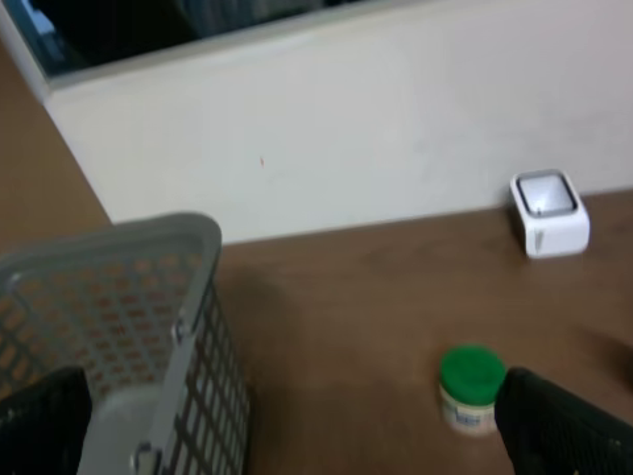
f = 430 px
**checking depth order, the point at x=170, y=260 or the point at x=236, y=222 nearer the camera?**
point at x=170, y=260

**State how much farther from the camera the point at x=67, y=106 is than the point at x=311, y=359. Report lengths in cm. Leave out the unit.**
9.8

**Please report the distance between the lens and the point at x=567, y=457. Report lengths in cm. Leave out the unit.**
7.6

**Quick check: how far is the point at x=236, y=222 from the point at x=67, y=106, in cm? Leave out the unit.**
35.9

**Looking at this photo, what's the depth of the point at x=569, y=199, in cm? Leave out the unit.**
66.5

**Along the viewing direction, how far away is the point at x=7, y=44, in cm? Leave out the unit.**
63.2

